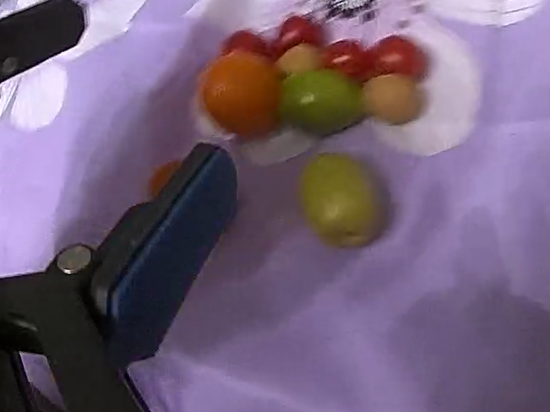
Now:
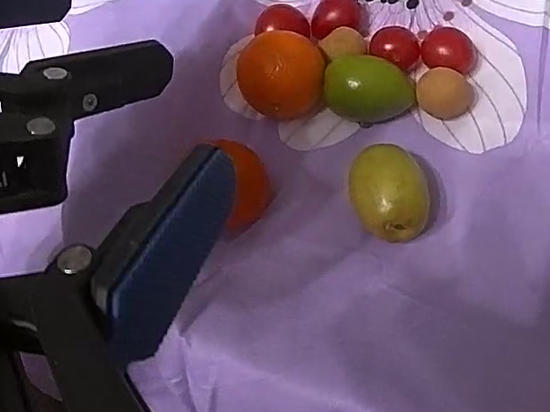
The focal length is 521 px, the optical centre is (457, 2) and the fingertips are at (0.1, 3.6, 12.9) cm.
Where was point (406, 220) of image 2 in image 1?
[355, 226]
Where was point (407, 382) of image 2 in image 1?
[369, 386]
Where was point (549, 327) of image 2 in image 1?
[505, 326]
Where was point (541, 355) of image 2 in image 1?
[498, 356]
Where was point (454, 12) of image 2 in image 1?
[408, 20]
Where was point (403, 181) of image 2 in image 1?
[350, 189]
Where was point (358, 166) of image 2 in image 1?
[308, 177]
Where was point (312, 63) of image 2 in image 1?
[265, 82]
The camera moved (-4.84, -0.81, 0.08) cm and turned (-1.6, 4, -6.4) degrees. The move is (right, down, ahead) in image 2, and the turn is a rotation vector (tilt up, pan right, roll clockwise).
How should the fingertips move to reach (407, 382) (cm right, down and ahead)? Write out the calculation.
Match in image 1: (369, 386)
Lens distortion: too large to triangulate
Depth by eye ≈ 14.8 cm
Right of the camera ≈ -1.8 cm
Down from the camera ≈ 13.5 cm
Offset = (right, down, depth) - fingertips = (-1.8, 13.5, 14.8) - (0.1, 3.6, 12.9) = (-1.9, 9.9, 1.9) cm
Between the fingers? no
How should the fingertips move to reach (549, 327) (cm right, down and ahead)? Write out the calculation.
Match in image 1: (505, 326)
Lens distortion: too large to triangulate
Depth by eye ≈ 17.3 cm
Right of the camera ≈ 3.6 cm
Down from the camera ≈ 12.8 cm
Offset = (right, down, depth) - fingertips = (3.6, 12.8, 17.3) - (0.1, 3.6, 12.9) = (3.5, 9.2, 4.4) cm
Between the fingers? no
